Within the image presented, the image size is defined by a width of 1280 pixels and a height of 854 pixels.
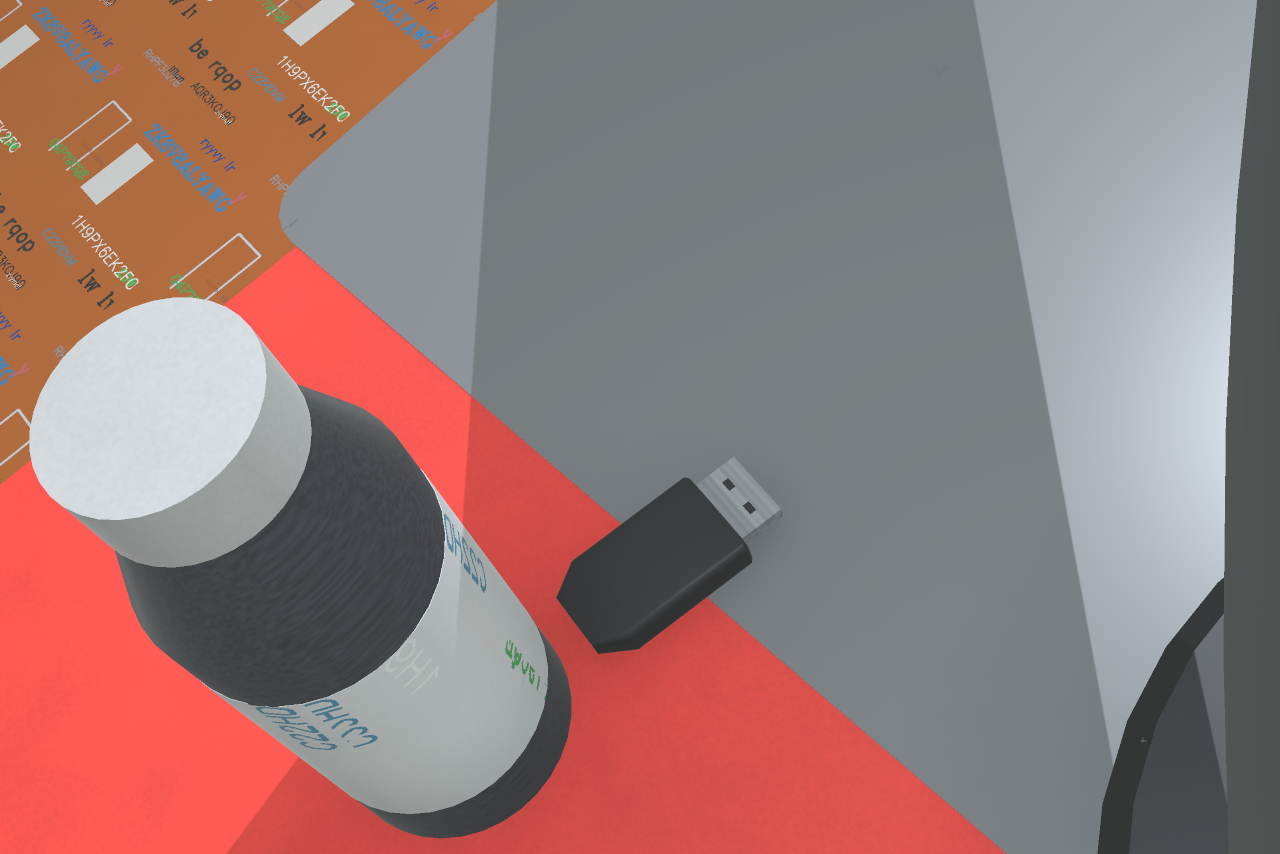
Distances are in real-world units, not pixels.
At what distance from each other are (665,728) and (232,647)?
92mm

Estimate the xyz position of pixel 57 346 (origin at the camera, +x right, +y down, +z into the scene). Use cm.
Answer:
(-52.7, -7.3, 145.5)

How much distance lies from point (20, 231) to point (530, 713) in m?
1.423

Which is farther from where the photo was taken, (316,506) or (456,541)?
(456,541)

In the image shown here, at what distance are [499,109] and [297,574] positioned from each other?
176 millimetres

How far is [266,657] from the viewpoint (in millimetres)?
204

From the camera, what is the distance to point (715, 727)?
27.0 cm

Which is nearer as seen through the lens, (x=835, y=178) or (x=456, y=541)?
(x=456, y=541)

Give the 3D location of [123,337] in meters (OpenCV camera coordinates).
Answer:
(-0.062, -0.011, 0.194)

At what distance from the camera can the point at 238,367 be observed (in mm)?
187

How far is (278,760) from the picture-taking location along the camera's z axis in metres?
0.286

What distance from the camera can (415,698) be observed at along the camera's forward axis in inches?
8.90

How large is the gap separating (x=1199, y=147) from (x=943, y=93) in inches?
2.01

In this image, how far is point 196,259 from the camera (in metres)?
1.467

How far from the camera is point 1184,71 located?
31.3 centimetres

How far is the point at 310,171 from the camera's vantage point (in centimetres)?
35.4

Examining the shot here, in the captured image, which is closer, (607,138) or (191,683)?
(191,683)

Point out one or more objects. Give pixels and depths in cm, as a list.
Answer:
- plug [666, 558]: 27.9 cm
